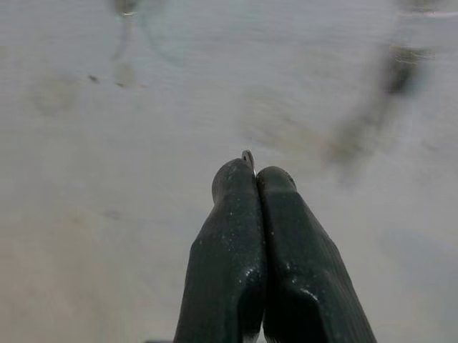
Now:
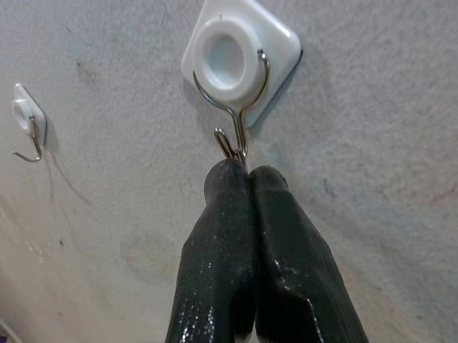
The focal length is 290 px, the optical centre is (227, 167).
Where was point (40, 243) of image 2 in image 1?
out of view
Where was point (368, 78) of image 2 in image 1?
out of view
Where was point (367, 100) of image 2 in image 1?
out of view
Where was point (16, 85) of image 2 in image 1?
out of view
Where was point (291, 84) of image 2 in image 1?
out of view
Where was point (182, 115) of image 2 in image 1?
out of view
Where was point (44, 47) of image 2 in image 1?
out of view
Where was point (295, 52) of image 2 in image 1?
out of view
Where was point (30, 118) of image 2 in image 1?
out of view
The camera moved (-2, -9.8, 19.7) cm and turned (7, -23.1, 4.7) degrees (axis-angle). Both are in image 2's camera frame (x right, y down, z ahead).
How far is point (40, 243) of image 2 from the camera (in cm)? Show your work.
Match in image 1: out of view, so can't triangulate
Depth by eye: about 33.2 cm
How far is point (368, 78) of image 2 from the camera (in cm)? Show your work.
Match in image 1: out of view, so can't triangulate
Depth by eye: about 8.3 cm
